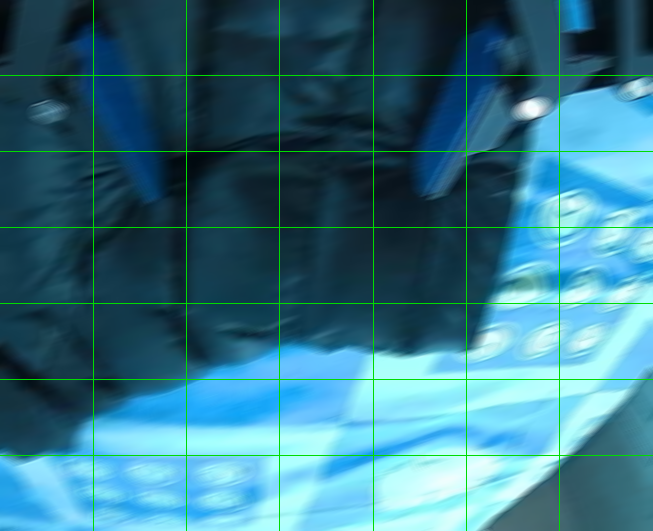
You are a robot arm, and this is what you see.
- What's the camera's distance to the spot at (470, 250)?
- 5 inches
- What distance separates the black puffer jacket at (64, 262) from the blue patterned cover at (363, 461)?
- 10 inches
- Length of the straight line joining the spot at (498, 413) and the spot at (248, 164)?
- 10 inches
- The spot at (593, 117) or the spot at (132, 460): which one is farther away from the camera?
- the spot at (132, 460)
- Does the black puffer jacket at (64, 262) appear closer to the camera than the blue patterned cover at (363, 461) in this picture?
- yes
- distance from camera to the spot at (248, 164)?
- 4 inches
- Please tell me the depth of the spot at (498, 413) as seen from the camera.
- 11 inches
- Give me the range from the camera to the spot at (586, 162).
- 6 inches
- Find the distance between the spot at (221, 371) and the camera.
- 8 inches
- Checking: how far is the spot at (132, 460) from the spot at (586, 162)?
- 12 inches
